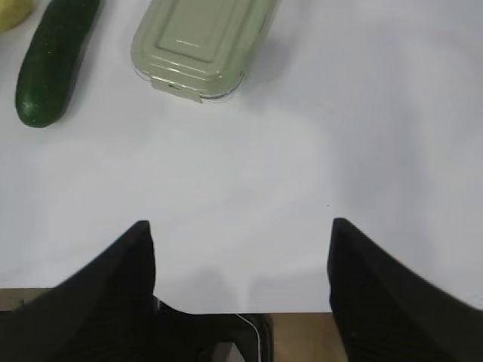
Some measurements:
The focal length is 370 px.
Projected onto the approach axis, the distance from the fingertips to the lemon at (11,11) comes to 13 inches.
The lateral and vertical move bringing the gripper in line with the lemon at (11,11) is 9 inches to the left and 2 inches up.
